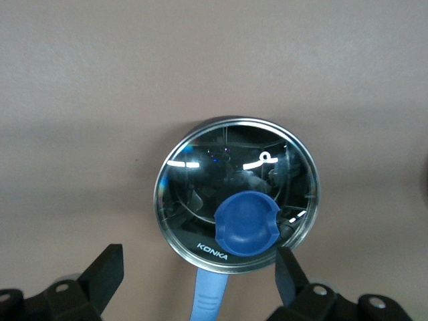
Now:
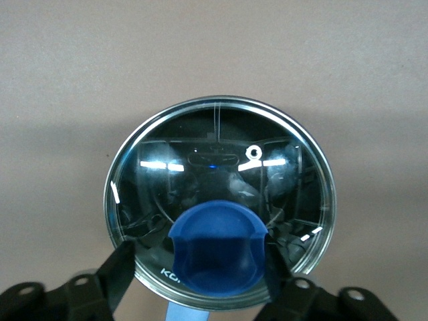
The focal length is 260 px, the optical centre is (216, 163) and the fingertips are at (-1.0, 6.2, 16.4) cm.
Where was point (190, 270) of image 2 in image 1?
[227, 239]
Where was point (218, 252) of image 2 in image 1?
[246, 225]
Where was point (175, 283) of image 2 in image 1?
[206, 253]
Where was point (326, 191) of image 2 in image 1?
[313, 182]
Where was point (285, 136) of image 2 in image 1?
[278, 140]
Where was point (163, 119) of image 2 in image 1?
[196, 136]
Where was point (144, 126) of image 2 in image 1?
[183, 142]
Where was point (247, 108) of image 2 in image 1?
[253, 124]
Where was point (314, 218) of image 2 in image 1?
[300, 203]
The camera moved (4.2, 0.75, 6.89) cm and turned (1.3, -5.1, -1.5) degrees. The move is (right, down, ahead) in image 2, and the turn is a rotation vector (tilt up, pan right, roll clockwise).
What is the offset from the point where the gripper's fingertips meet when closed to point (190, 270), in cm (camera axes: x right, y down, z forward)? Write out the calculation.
Same point in image 1: (227, 239)
Lens distortion: small
Corrected for the turn = (227, 239) rotated by (-1.3, 5.1, 1.5) degrees = (248, 247)
Shift in x = 248 - 190 = 58 px
Pixels from centre = 248 - 216 = 32 px
Depth = (focal length * move right - pixels from centre * move ahead) / shift = (260 * 4.2 - 32 * 6.89) / 58 = (1092 - 220.48) / 58 = 871.52 / 58 = 15.0 cm
Right of the camera = (x - centre x) * depth / focal length = (190 - 216) * 15.0 / 260 = -1.5 cm
Down from the camera = (y - centre y) * depth / focal length = (270 - 163) * 15.0 / 260 = 6.2 cm
From the fingertips = (right, down, depth) - fingertips = (-1.5, 6.2, 15.0) - (-1.0, 6.2, 16.4) = (-0.5, 0.0, -1.4) cm
Would the fingertips close on that exact spot? yes
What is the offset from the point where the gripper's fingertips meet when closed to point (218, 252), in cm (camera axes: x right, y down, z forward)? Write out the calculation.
Same point in image 1: (246, 225)
Lens distortion: small
Corrected for the turn = (246, 225) rotated by (-1.3, 5.1, 1.5) degrees = (268, 233)
Shift in x = 268 - 218 = 50 px
Pixels from centre = 268 - 216 = 52 px
Depth = (focal length * move right - pixels from centre * move ahead) / shift = (260 * 4.2 - 52 * 6.89) / 50 = (1092 - 358.28) / 50 = 733.72 / 50 = 14.7 cm
Right of the camera = (x - centre x) * depth / focal length = (218 - 216) * 14.7 / 260 = 0.1 cm
Down from the camera = (y - centre y) * depth / focal length = (252 - 163) * 14.7 / 260 = 5.0 cm
From the fingertips = (right, down, depth) - fingertips = (0.1, 5.0, 14.7) - (-1.0, 6.2, 16.4) = (1.1, -1.2, -1.7) cm
Would the fingertips close on that exact spot? maybe
